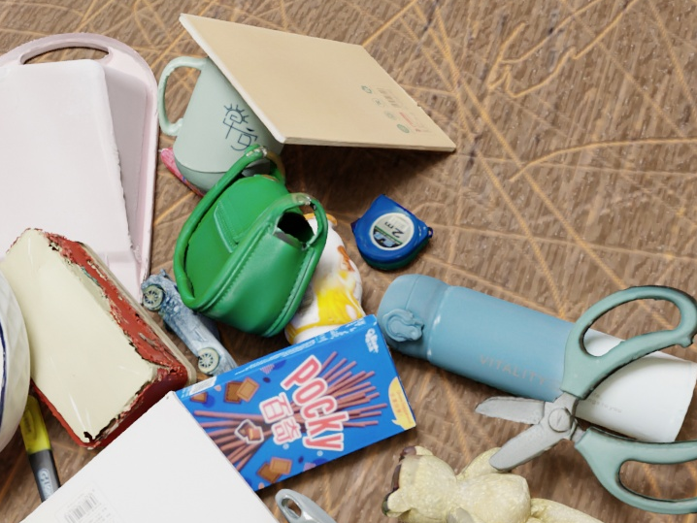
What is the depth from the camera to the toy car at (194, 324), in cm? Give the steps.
Edges: (147, 278), (227, 371)
True span across the view ~ 9.5 cm
Span in the image = sqrt((227 - 147)**2 + (371 - 278)**2) = 123 px
Focal length ~ 890 px
Depth = focal length * true span / span in the image = 890 * 9.5 / 123 = 68.7 cm
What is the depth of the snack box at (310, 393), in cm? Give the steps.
Edges: (206, 433), (392, 359)
True span across the view ~ 14.3 cm
Span in the image = sqrt((392 - 206)**2 + (433 - 359)**2) = 200 px
Depth = focal length * true span / span in the image = 890 * 14.3 / 200 = 63.6 cm
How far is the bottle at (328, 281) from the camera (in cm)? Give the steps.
Edges: (333, 219), (288, 342)
True span across the view ~ 10.1 cm
Span in the image = sqrt((333 - 288)**2 + (342 - 219)**2) = 131 px
Depth = focal length * true span / span in the image = 890 * 10.1 / 131 = 68.6 cm
